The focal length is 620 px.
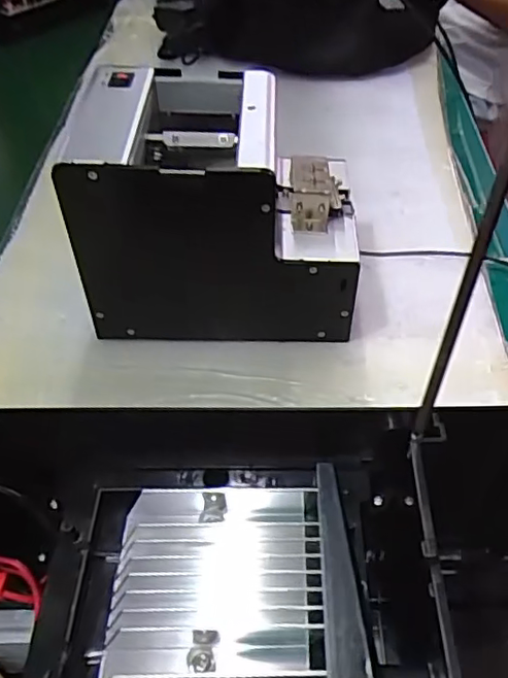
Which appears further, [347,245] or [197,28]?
[197,28]

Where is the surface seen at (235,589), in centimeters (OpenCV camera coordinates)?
(-0.7, 9.5, 23.2)

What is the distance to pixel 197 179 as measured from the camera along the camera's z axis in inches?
13.96

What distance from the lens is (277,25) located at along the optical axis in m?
0.697

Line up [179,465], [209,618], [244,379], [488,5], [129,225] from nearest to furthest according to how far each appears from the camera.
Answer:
1. [209,618]
2. [179,465]
3. [129,225]
4. [244,379]
5. [488,5]

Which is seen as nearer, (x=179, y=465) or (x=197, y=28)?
(x=179, y=465)

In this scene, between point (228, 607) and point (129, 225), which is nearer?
point (228, 607)

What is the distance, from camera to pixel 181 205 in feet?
1.212

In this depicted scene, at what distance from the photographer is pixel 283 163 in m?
0.477

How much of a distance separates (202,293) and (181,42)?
47.9 centimetres

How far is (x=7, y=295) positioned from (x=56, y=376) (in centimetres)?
9.4

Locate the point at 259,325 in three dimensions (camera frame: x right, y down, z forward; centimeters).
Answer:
(0.4, -1.0, 44.0)

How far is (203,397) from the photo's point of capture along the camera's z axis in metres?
0.415

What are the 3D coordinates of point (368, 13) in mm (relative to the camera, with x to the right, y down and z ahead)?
(131, -371, 710)

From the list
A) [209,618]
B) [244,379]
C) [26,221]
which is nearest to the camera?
[209,618]

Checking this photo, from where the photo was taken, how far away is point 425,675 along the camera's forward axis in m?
0.191

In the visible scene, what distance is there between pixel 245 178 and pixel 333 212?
0.094 metres

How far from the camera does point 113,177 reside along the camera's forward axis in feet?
1.170

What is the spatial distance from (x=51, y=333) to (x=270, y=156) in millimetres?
205

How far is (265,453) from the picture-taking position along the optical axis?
263 millimetres

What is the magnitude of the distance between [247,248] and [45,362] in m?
0.167

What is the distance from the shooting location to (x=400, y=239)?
0.524 meters

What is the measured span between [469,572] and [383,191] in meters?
0.367
